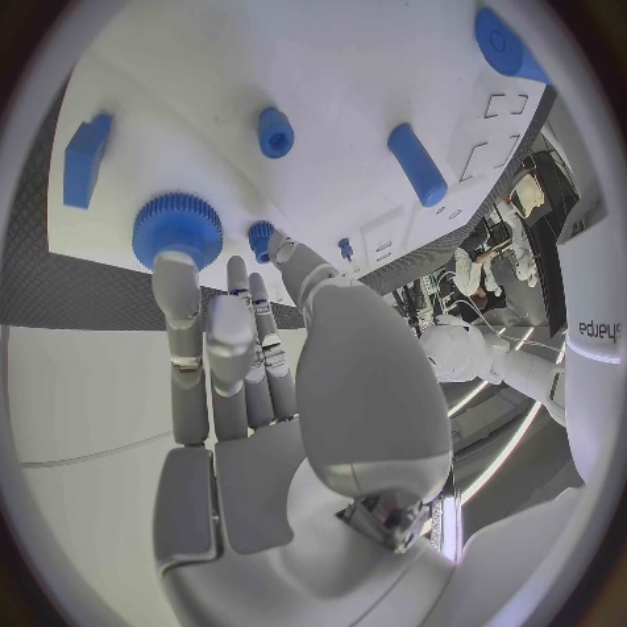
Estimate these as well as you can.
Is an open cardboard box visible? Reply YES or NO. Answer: NO
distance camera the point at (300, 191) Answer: 0.108 meters
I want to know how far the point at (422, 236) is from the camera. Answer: 0.256 meters
